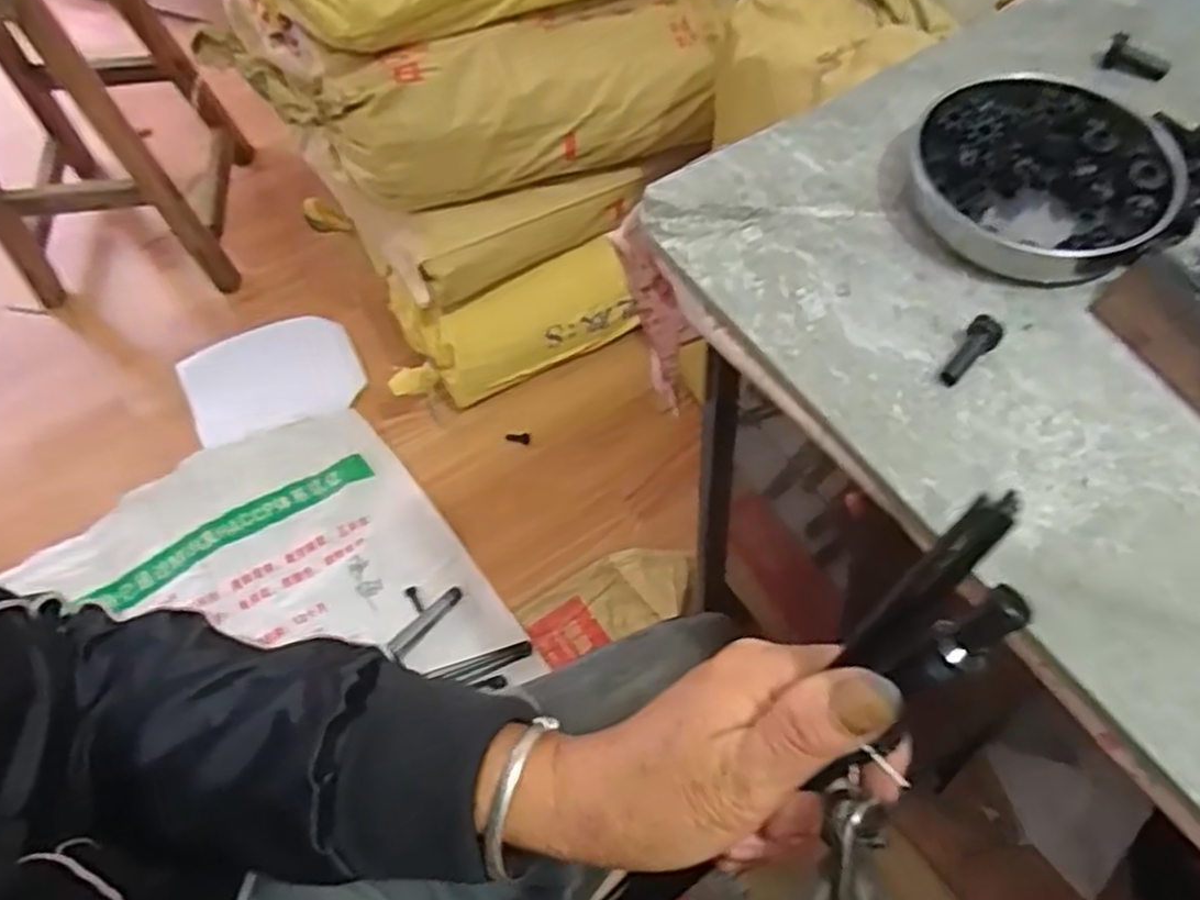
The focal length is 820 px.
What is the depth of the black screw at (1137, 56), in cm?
50.3
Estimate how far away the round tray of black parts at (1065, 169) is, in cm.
44.7
